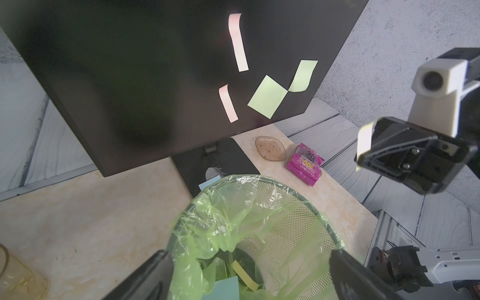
Operator: nearest to the jaws — the yellow strip at <252, 284> or the small pale pink sticky note at <224, 90>?
Robot: Of the two candidates, the yellow strip at <252, 284> and the small pale pink sticky note at <224, 90>, the one nearest the TCP is the small pale pink sticky note.
